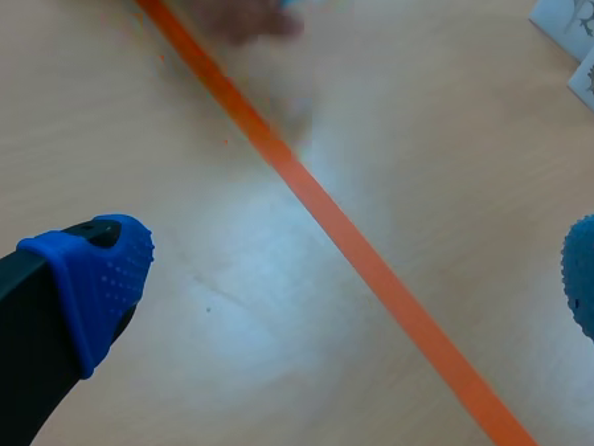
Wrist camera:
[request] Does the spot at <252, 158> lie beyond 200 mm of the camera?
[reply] Yes
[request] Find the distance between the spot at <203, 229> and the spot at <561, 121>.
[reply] 305 mm
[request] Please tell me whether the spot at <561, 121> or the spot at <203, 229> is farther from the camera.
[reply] The spot at <561, 121>
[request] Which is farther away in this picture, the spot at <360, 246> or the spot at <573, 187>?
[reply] The spot at <573, 187>
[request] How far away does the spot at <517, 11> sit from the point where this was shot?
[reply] 498 mm
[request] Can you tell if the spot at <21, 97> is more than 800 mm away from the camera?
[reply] No
